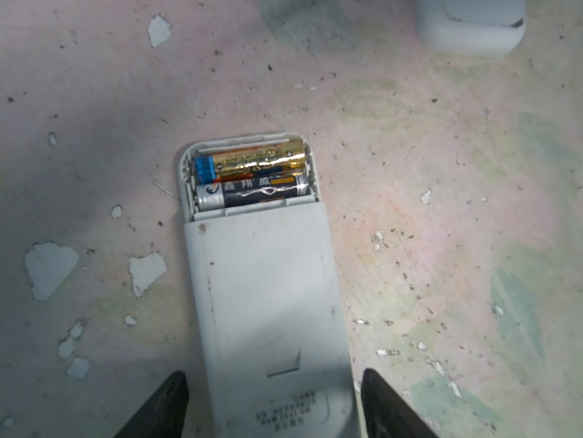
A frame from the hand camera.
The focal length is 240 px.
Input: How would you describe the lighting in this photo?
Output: Dim and uneven, with darker edges.
Input: Depth reading at the spot at pixel (263,296)?
Output: about 3.4in
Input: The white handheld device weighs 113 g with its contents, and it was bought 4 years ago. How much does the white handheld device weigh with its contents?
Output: It weighs 113 g with its contents.
Input: Camera-to-point (338,383) range?
Output: about 3.5in
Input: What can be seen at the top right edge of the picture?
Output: A white object with rounded corners is partly in view there.
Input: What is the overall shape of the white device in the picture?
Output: It is a long rectangle with rounded corners.
Input: Which is closest to the camera between point (72,54) and point (443,75)?
Output: point (72,54)
